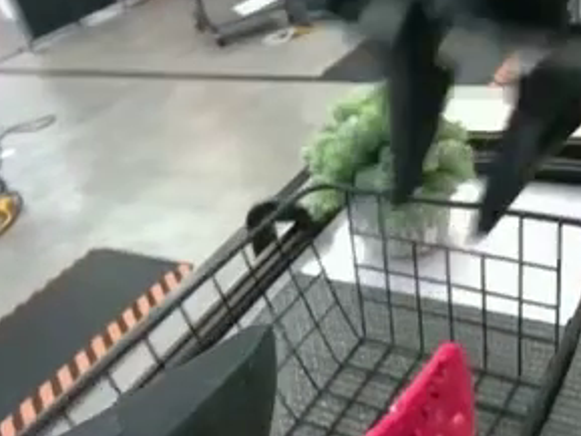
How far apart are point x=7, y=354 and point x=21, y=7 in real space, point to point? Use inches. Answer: 132.4 in
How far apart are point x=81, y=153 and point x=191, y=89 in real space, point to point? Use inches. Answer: 28.5 in
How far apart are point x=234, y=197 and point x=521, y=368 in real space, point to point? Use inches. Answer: 83.9 in
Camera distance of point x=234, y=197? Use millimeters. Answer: 2519 mm
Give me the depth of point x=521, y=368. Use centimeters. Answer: 42.5 cm
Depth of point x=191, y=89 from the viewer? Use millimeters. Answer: 3672 mm
